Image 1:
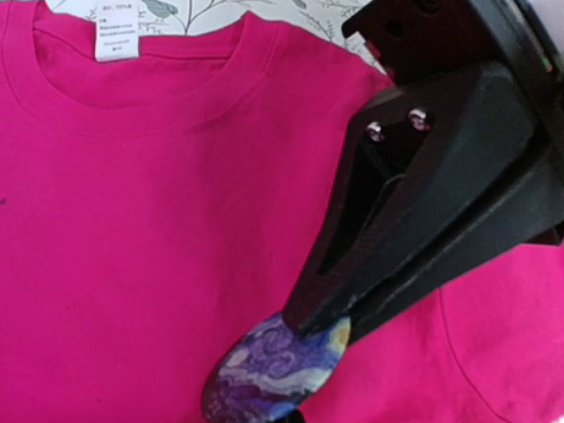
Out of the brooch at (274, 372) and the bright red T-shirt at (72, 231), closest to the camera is the brooch.
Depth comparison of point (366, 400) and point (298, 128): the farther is point (298, 128).
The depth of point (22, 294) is 14 cm.
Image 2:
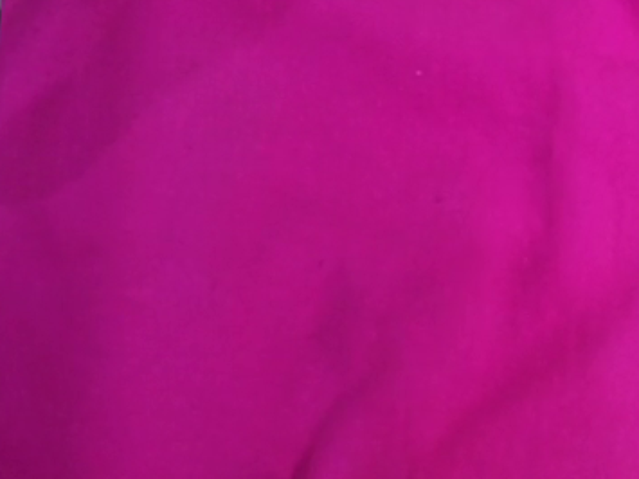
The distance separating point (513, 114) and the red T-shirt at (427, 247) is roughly 3 cm.
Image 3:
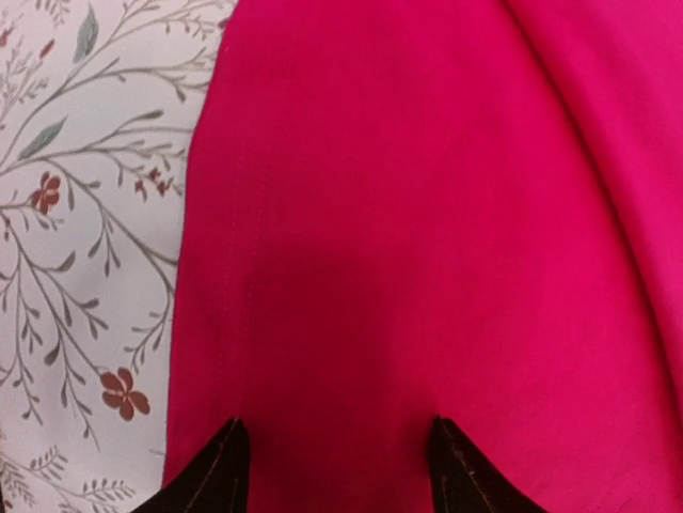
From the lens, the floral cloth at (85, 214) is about 10 cm away.
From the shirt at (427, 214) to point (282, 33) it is 7 cm.
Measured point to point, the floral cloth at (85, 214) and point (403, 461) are 12 cm apart.
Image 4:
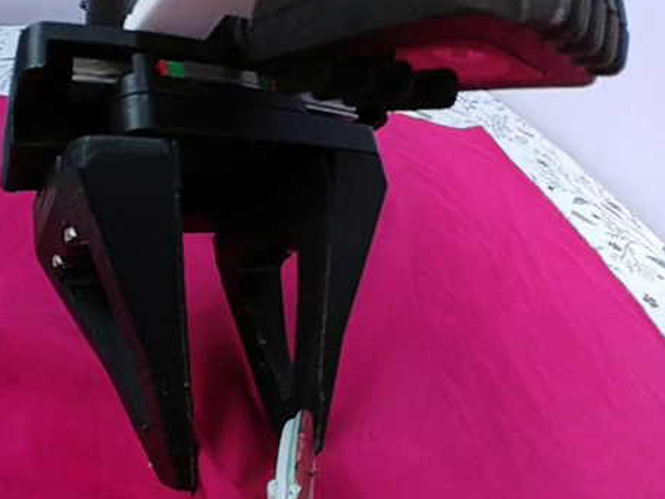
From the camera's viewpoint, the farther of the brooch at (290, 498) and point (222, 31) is point (222, 31).
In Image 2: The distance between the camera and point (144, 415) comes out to 10 cm.
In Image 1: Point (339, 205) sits 12 cm from the camera.
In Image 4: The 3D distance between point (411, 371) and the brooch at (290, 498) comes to 13 cm.
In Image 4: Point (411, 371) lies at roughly 21 cm from the camera.
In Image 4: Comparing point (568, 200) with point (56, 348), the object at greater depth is point (568, 200).
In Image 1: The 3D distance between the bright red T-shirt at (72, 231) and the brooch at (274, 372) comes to 11 cm.
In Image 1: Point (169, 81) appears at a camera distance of 21 cm.
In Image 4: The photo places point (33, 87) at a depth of 8 cm.
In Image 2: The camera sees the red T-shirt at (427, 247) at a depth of 11 cm.
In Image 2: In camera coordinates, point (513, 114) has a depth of 12 cm.
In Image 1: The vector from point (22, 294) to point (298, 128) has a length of 15 cm.
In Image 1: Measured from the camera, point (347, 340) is 9 cm away.
